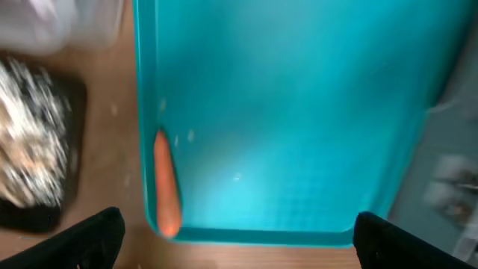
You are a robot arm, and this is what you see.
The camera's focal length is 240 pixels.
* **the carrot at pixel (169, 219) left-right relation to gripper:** left
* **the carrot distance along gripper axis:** 14 cm
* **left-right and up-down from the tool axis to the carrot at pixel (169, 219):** left: 8 cm / down: 14 cm
